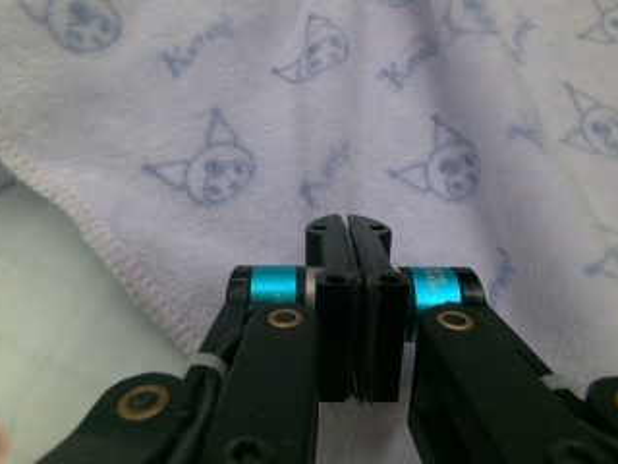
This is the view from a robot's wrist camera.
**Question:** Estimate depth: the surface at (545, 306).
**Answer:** Around 10.0 cm

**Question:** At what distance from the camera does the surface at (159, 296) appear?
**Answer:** Around 9.0 cm

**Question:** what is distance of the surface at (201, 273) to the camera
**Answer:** Around 9.7 cm

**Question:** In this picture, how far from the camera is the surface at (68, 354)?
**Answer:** Around 10.3 cm

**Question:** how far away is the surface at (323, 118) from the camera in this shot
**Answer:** Around 12.7 cm

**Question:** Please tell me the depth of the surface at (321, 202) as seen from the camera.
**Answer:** Around 11.2 cm

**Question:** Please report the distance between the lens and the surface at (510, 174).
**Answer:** Around 11.9 cm

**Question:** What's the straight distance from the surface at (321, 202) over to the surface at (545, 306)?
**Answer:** Around 6.0 cm

